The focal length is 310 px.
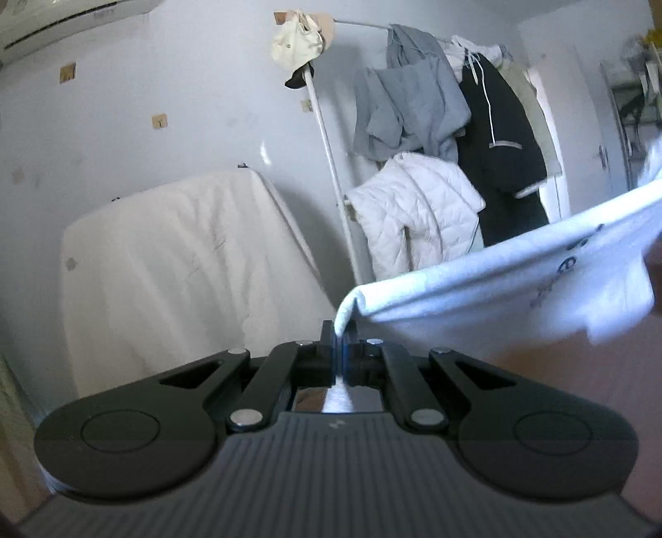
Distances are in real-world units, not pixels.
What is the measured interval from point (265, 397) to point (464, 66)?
1491mm

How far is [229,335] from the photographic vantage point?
0.787 metres

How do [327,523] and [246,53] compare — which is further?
[246,53]

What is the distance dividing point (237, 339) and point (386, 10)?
1775mm

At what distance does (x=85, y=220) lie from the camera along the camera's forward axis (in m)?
0.638

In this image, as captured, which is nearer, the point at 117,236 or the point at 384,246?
the point at 117,236

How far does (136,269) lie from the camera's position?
0.668 meters

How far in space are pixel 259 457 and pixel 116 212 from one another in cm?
87.1

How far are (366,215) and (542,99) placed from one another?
8.794 feet

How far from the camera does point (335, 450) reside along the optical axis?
5.2cm

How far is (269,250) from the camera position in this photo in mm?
863

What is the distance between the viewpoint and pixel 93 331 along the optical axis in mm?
604

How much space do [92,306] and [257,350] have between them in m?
0.482

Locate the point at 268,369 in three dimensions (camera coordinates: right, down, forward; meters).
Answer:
(-0.019, 0.032, 0.084)

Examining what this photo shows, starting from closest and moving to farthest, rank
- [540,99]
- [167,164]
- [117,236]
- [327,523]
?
[327,523] → [117,236] → [167,164] → [540,99]

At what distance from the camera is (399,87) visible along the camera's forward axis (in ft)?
3.597

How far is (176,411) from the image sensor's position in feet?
0.190

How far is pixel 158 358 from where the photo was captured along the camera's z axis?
0.666m

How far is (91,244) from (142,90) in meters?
0.639

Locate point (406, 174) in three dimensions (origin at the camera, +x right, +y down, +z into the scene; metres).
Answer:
(0.277, -0.331, 1.148)

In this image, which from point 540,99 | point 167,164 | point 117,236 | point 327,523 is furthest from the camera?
point 540,99

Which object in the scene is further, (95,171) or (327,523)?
(95,171)

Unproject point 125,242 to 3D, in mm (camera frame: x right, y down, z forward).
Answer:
(-547, -45, 667)
